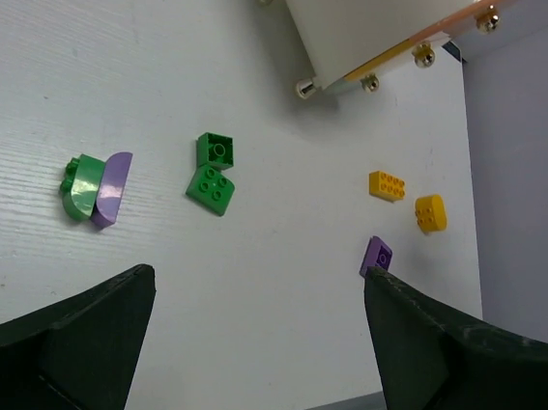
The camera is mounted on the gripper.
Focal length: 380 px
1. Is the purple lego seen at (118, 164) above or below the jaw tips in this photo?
above
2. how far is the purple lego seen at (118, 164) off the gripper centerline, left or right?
left 4.8 inches
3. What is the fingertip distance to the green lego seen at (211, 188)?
approx. 9.7 inches
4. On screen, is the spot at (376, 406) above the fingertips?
no
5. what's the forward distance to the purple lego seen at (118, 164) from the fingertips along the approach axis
approx. 6.2 inches
